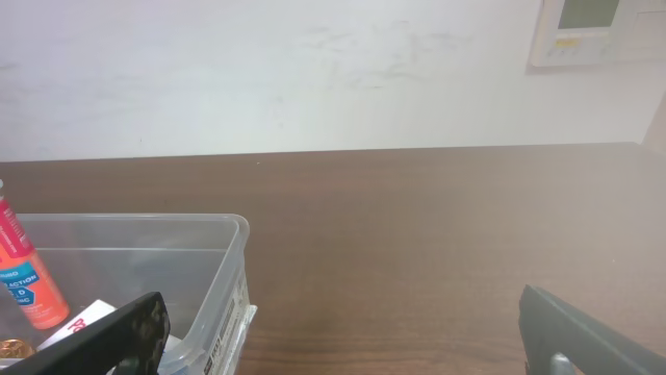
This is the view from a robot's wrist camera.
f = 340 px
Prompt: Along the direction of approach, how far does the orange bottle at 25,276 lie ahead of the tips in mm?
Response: Ignoring sideways offset, the orange bottle at 25,276 is ahead of the fingertips along the gripper's pointing direction by 146 millimetres.

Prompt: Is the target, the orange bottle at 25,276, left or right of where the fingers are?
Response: Measured against the claw, the orange bottle at 25,276 lies left.

